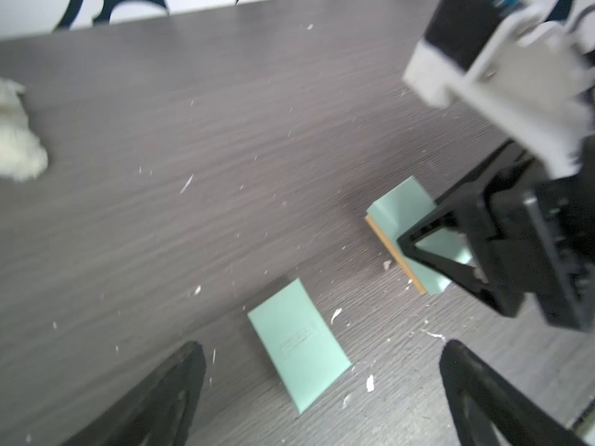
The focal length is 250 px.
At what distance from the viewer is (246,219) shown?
282 mm

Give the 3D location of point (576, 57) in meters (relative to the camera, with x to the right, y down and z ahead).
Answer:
(0.115, -0.064, 0.091)

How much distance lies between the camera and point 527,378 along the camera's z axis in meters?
0.220

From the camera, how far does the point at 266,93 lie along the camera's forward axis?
1.218 feet

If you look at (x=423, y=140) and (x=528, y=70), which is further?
(x=423, y=140)

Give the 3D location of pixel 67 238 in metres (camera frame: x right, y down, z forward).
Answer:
(-0.225, 0.014, 0.268)

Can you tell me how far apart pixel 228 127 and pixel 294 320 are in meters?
0.250

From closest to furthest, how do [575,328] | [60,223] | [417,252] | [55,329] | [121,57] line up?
[575,328] → [417,252] → [55,329] → [60,223] → [121,57]

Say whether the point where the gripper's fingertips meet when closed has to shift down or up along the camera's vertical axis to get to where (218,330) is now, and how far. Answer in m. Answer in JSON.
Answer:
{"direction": "down", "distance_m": 0.043}

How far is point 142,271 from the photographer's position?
0.839 ft

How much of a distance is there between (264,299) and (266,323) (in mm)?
37

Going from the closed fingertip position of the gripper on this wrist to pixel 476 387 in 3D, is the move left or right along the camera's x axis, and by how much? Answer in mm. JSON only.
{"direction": "right", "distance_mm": 46}

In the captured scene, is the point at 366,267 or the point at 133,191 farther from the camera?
the point at 133,191

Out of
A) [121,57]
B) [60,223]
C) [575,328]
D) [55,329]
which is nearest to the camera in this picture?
[575,328]

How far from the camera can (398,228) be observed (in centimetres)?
18.3

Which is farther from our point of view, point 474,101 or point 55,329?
point 55,329

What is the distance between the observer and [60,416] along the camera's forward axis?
0.209 metres

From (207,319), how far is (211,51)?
1.272 feet

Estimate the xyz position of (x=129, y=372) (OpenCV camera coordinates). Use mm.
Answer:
(-136, 114, 221)

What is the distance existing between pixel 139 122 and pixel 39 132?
0.355 feet

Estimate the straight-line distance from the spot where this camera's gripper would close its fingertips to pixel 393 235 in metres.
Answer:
0.117

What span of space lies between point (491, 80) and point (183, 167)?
11.90 inches

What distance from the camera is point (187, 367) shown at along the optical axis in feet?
0.299

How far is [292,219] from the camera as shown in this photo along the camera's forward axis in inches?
11.17

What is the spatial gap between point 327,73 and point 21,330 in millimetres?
452

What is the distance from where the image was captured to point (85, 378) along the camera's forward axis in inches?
8.61

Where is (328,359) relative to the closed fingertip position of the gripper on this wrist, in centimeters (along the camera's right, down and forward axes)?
(1.8, 5.4, 10.4)
